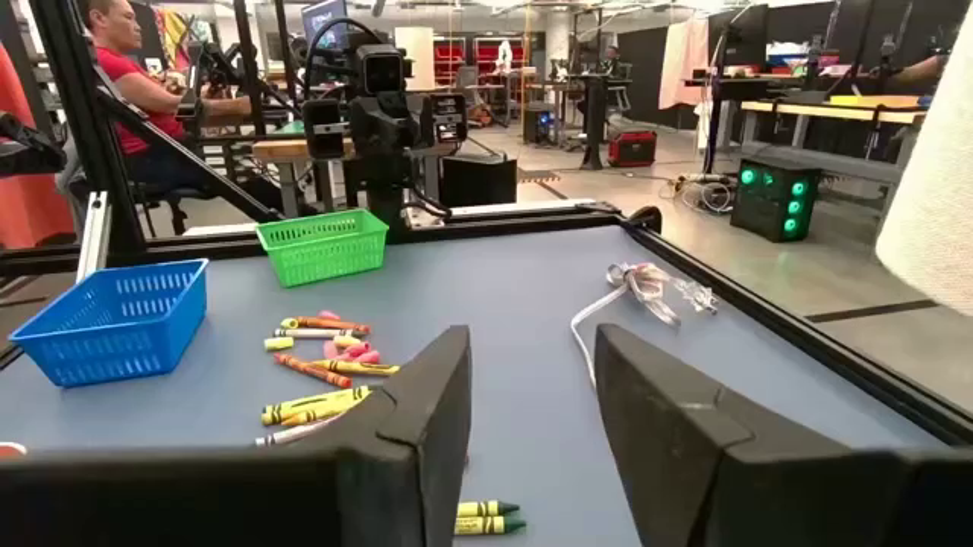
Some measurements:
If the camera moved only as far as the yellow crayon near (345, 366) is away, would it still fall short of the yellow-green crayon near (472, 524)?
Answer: no
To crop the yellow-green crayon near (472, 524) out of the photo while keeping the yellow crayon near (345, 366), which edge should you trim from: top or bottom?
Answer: bottom
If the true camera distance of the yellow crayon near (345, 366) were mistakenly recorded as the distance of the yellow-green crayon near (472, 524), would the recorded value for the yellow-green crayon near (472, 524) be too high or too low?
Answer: too high
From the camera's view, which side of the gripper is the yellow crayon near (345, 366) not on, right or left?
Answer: right
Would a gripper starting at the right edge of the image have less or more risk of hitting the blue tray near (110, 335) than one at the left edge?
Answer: less
